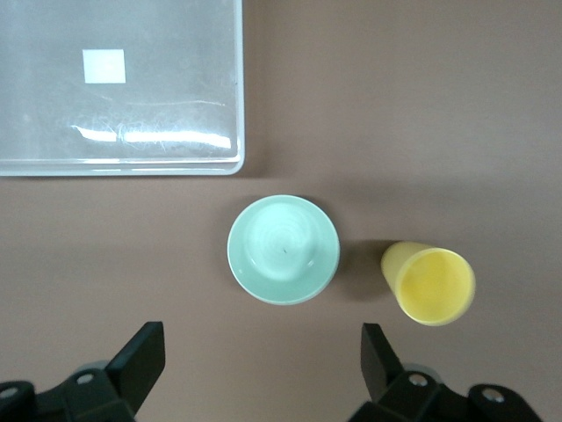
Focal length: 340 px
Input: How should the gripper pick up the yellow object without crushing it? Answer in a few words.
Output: Grip its sides gently.
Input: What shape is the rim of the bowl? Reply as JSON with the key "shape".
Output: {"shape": "round"}
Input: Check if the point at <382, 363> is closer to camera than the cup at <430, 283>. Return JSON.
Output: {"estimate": true}
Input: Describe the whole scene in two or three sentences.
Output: A light green bowl and a yellow cup sit on a plain brownish surface, with a clear plastic container in the upper left. Two black gripper fingers reach in from the bottom corners. The container has a small white square showing in it.
